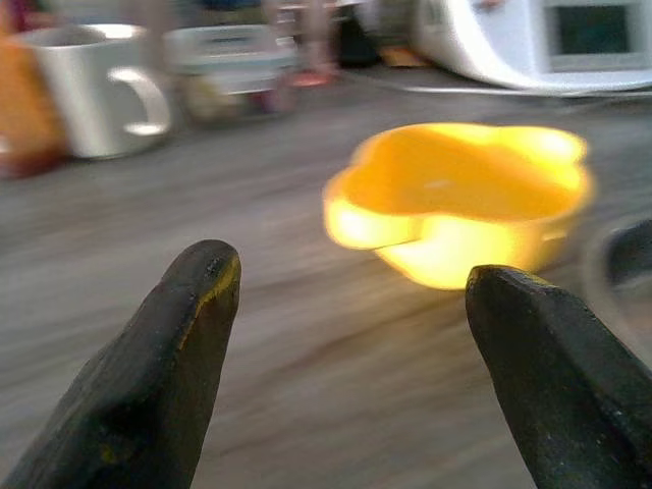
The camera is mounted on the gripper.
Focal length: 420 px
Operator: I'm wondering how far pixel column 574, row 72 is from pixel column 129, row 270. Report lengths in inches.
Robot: About 17.1 inches.
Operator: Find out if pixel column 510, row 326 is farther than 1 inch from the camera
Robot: Yes.
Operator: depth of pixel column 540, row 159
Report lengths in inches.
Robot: About 8.4 inches.
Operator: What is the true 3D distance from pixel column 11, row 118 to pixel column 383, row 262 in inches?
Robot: About 10.6 inches.
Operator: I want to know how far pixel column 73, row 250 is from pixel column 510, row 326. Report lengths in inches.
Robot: About 9.0 inches.
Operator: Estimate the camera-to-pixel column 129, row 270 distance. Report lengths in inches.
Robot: About 8.3 inches.
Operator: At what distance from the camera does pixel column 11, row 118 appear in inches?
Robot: About 10.9 inches.
